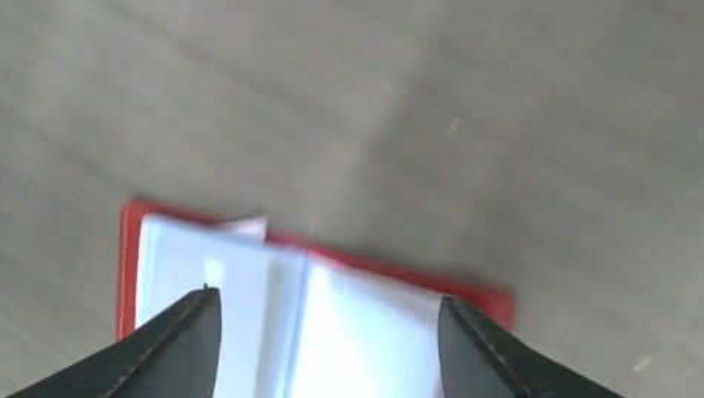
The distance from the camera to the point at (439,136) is 8 inches.
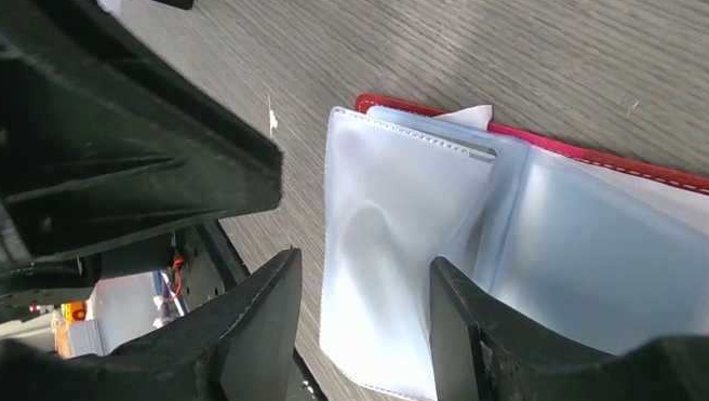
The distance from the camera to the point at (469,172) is 5 inches.
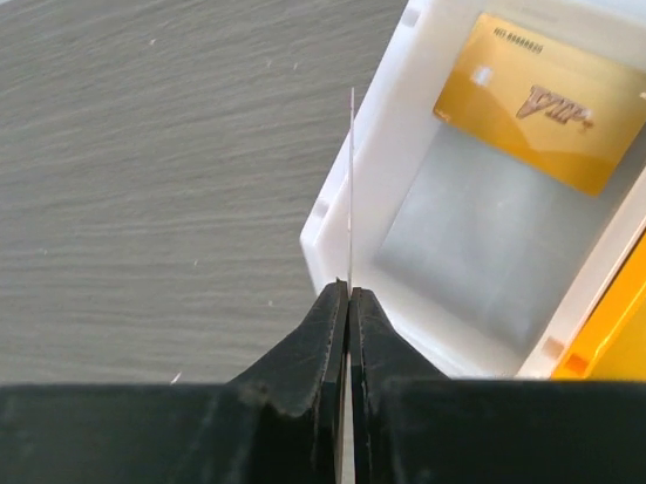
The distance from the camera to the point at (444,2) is 8 inches.
